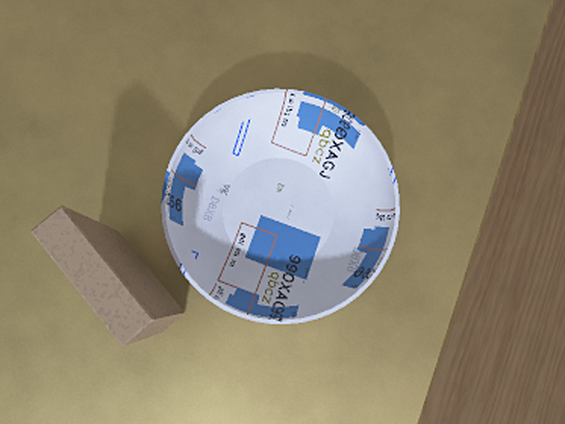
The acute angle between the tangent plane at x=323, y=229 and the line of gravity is 88 deg.
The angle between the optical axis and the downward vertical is 9 deg.
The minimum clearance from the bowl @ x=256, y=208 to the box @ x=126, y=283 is 1.6 cm.
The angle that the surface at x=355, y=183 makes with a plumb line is 53 deg.
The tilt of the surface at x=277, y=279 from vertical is 61 deg.
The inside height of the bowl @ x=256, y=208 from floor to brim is 3.5 cm.
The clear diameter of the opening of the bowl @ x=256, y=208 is 11.7 cm.
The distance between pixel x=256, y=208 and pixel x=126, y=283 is 11.1 cm.
